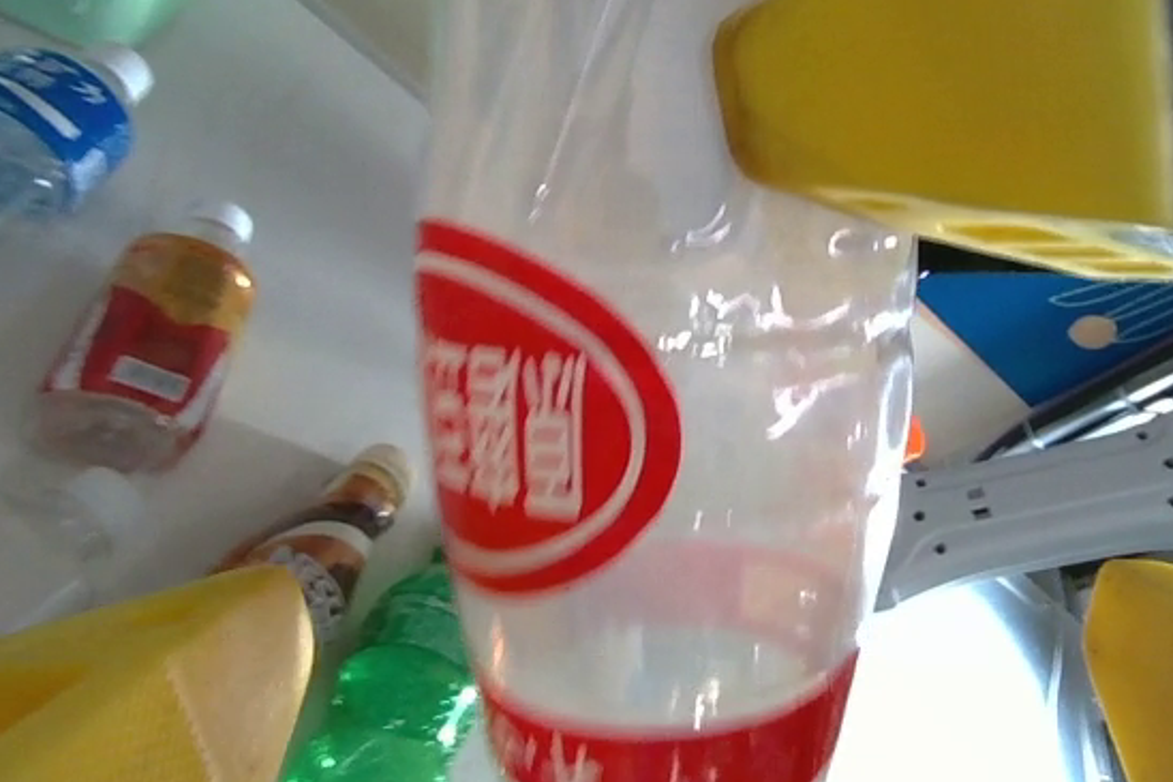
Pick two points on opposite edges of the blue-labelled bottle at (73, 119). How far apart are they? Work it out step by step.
Real size ≈ 6.8 cm
Opposite edges: (73, 56), (73, 208)
Size in pixels = 208 - 56 = 152 px
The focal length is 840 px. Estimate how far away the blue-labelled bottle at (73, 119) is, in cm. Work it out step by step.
Distance from the camera = focal length · real size / size in pixels = 840 · 6.8 / 152 = 37.6 cm
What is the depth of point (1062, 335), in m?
0.692
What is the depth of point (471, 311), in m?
0.076
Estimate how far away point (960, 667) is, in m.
0.701
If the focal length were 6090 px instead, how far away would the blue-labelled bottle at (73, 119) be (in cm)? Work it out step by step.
Distance from the camera = focal length · real size / size in pixels = 6090 · 6.8 / 152 = 272.4 cm
